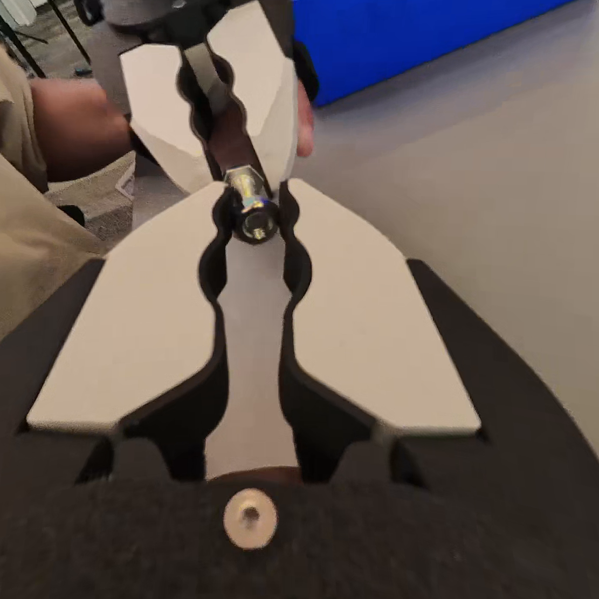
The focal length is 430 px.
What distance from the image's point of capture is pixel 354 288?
0.295 ft

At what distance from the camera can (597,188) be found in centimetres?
26.1

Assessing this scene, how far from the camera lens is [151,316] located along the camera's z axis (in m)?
0.080

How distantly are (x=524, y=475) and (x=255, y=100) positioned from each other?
5.35 inches

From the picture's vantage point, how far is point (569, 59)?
1.064 feet

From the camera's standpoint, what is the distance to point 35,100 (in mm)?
349

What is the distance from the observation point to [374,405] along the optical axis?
0.071m

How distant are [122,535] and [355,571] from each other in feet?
0.083

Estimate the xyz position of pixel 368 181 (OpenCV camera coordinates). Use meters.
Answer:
(0.048, -0.088, 0.309)

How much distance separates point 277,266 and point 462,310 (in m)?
0.208

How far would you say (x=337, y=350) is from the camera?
0.078 m

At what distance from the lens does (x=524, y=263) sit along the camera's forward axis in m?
0.248

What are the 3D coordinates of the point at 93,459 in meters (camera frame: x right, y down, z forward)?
(-0.029, 0.021, 0.062)

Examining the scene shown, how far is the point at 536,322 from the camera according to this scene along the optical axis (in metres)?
0.230

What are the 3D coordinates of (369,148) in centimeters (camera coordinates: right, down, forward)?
(5.3, -12.1, 32.8)
